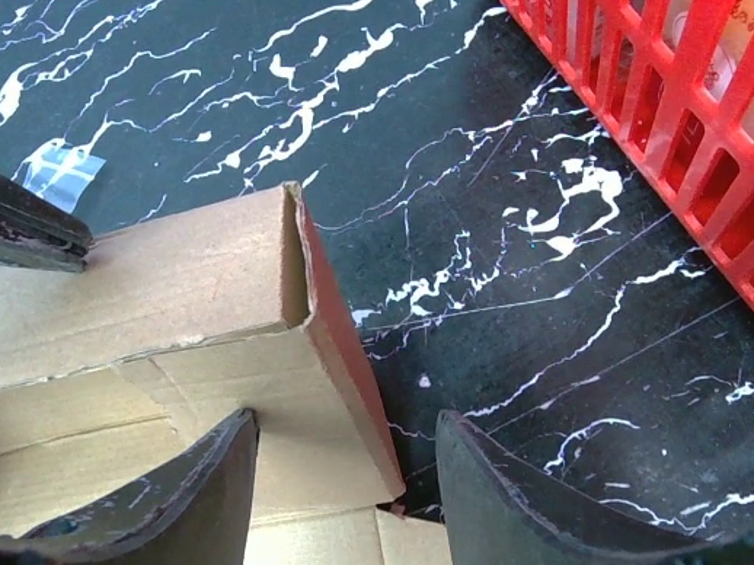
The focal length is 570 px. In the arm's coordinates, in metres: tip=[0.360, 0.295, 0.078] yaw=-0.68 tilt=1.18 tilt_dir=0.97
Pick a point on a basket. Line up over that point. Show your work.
Basket: at (677, 121)
Where the gripper would land: (353, 431)
Offset right in the picture ~ 0.097 m
Offset up in the picture ~ 0.086 m
Picture right, in the arm's axes = (cos(yaw), sin(yaw)) = (cos(-0.68), sin(-0.68)) = (0.778, -0.629)
Picture up, in the arm's axes = (-sin(yaw), cos(yaw)) = (0.629, 0.778)
Move = offset right * picture right + offset up * picture up = 0.097 * (0.778, -0.629) + 0.086 * (0.629, 0.778) = (0.130, 0.006) m
Target = tip + move = (0.360, 0.295) + (0.130, 0.006) = (0.490, 0.301) m
Distance to move = sqrt(0.130**2 + 0.006**2) = 0.130 m
Lined up already (within 0.02 m)? 0.130 >= 0.02, so no
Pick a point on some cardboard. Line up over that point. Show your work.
Cardboard: at (98, 408)
Where the gripper would land: (353, 431)
Offset right in the picture ~ -0.092 m
Offset up in the picture ~ 0.015 m
Picture right, in the arm's axes = (cos(yaw), sin(yaw)) = (cos(-0.68), sin(-0.68)) = (0.778, -0.629)
Picture up, in the arm's axes = (-sin(yaw), cos(yaw)) = (0.629, 0.778)
Move = offset right * picture right + offset up * picture up = -0.092 * (0.778, -0.629) + 0.015 * (0.629, 0.778) = (-0.062, 0.070) m
Target = tip + move = (0.360, 0.295) + (-0.062, 0.070) = (0.298, 0.365) m
Distance to move = sqrt((-0.062)**2 + 0.070**2) = 0.094 m
Lined up already (within 0.02 m)? 0.094 >= 0.02, so no
